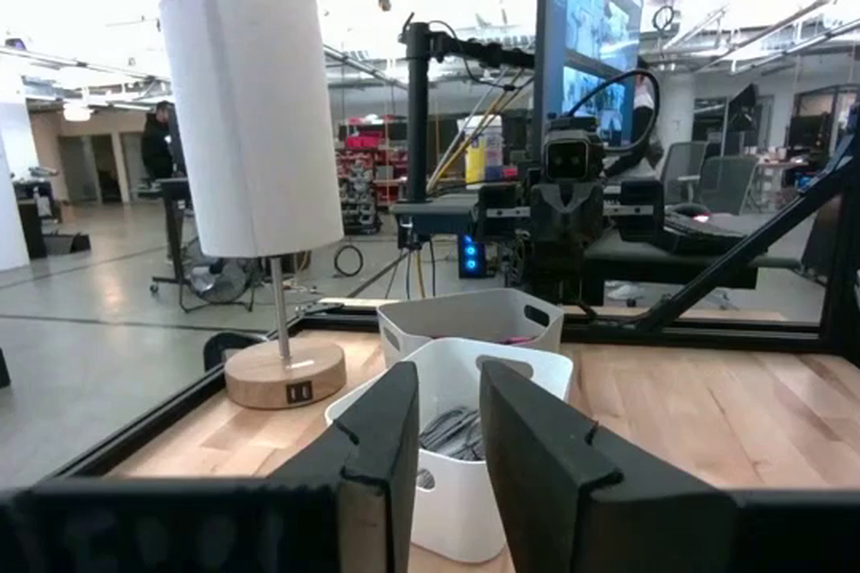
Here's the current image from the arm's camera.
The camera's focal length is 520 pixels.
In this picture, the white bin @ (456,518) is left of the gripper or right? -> Should be right.
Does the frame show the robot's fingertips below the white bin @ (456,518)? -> No.
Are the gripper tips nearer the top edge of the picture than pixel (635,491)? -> Yes.
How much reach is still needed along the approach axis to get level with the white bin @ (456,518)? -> 15.8 cm.
